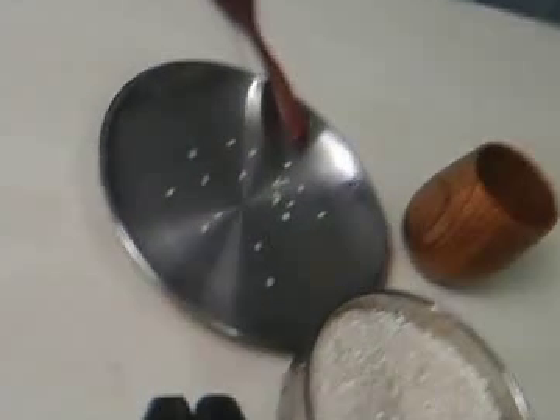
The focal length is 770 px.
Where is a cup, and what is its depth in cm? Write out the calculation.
Position in the image: (489, 206)
Endpoints: (412, 259), (542, 172)
Span in the image = √((542 - 412)² + (259 - 172)²) = 156 px
Actual span ≈ 9.8 cm
Distance from the camera = focal length × actual span / span in the image = 770 × 9.8 / 156 = 48.4 cm
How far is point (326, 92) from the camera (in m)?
0.58
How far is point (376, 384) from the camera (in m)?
0.39
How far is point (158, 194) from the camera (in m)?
0.45
